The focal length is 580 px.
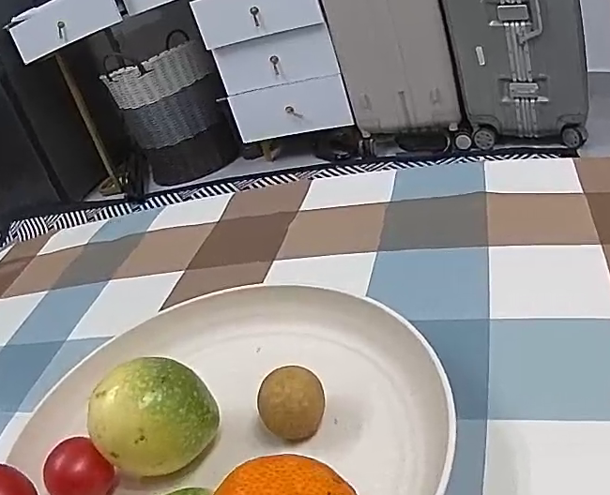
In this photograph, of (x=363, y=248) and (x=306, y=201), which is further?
(x=306, y=201)

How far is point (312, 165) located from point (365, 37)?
1.392 ft

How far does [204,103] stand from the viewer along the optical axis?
1780 mm

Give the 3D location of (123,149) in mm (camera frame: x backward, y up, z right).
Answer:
(-2043, 386, -652)

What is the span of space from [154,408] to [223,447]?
0.044 meters

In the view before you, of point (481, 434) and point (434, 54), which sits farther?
point (434, 54)

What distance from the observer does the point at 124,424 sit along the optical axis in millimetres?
199

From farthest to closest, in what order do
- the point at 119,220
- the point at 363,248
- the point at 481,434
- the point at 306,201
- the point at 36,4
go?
1. the point at 36,4
2. the point at 119,220
3. the point at 306,201
4. the point at 363,248
5. the point at 481,434

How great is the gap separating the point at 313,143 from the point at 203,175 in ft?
1.212

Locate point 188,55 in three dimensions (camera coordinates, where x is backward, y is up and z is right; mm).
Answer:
(-1701, 611, -344)

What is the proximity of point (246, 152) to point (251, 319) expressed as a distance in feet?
5.351

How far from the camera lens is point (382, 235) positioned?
35.5cm

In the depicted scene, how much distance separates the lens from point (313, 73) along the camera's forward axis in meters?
1.570

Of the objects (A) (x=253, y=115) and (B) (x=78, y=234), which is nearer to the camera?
(B) (x=78, y=234)

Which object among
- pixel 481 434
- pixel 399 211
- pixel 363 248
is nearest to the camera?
pixel 481 434

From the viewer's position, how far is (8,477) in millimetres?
156

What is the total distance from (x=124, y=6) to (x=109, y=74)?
23.5cm

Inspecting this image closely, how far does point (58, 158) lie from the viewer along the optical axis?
1935 millimetres

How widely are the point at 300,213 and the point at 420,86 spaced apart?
4.014 ft

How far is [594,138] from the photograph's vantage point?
1.483 metres

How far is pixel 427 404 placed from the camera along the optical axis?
0.207 m

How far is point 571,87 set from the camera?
4.428 feet

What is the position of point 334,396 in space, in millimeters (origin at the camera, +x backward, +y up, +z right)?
(-239, -63, 13)
